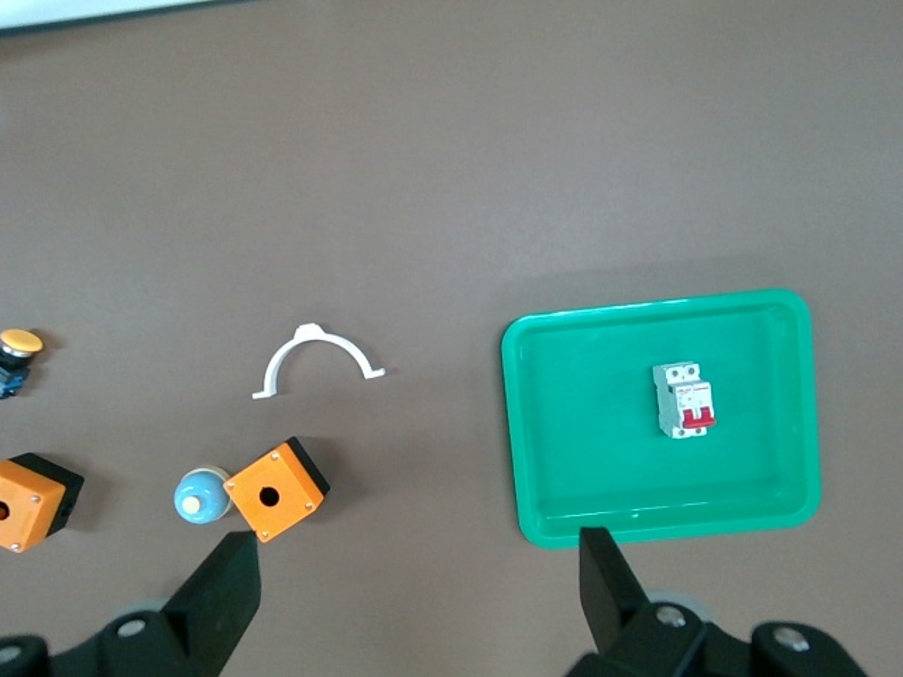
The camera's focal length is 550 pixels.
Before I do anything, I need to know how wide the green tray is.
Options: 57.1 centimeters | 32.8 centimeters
32.8 centimeters
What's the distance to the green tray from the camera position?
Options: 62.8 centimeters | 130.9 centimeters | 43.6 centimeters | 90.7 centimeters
62.8 centimeters
